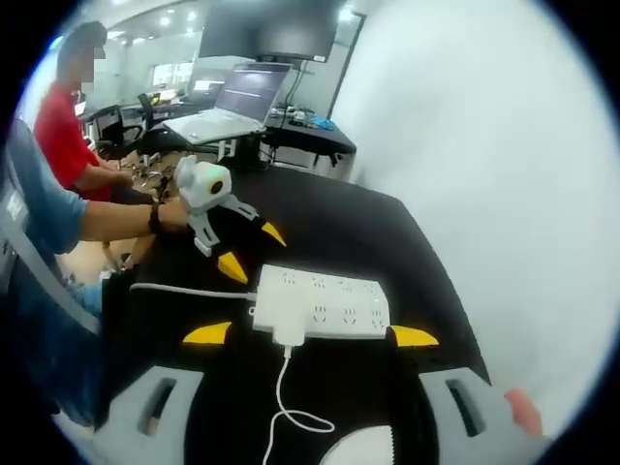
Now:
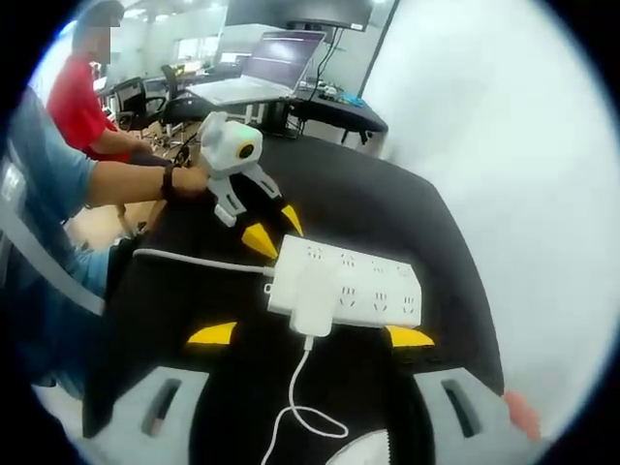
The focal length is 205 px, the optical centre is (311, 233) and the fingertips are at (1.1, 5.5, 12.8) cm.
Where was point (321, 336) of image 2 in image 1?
[298, 345]
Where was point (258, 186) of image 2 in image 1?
[236, 212]
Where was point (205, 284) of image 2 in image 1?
[197, 310]
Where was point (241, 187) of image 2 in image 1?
[217, 220]
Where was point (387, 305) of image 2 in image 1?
[355, 319]
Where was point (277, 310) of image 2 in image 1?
[260, 328]
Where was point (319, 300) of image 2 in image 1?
[294, 318]
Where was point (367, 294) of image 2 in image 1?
[337, 311]
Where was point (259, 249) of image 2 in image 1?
[232, 276]
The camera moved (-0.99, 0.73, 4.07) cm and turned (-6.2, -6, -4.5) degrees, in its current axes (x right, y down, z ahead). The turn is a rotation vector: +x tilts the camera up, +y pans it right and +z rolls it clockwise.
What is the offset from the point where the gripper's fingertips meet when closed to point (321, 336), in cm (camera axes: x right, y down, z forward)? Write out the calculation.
Match in image 1: (298, 345)
Lens distortion: too large to triangulate
Estimated depth ≈ 15.2 cm
Right of the camera ≈ 0.8 cm
Down from the camera ≈ 8.4 cm
Offset = (right, down, depth) - fingertips = (0.8, 8.4, 15.2) - (1.1, 5.5, 12.8) = (-0.3, 2.9, 2.4) cm
Would the fingertips close on that exact spot? no
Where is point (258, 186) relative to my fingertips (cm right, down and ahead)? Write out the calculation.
Match in image 1: (236, 212)
Lens distortion: small
Corrected for the turn = (236, 212) rotated by (6.2, 6, 4.5) degrees = (261, 185)
Disparity in x = 261 - 258 = 3 px, too small to triangulate
Estimated depth ≈ 28.6 cm
Right of the camera ≈ -7.7 cm
Down from the camera ≈ -6.9 cm
Offset = (right, down, depth) - fingertips = (-7.7, -6.9, 28.6) - (1.1, 5.5, 12.8) = (-8.8, -12.4, 15.8) cm
Would the fingertips close on that exact spot? no
